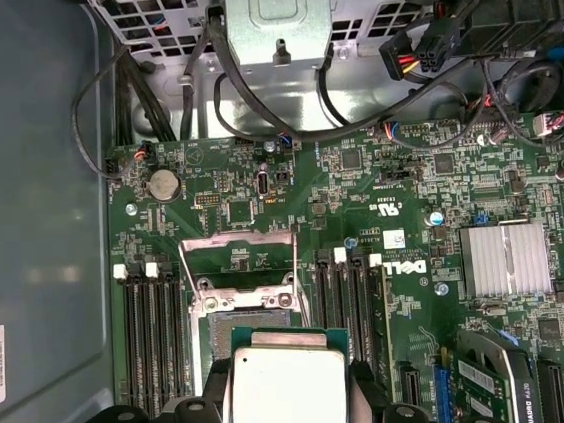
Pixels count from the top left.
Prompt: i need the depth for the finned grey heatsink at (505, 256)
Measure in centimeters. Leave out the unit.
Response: 23.4

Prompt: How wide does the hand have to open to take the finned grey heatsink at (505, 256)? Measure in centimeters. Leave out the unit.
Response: 4.6

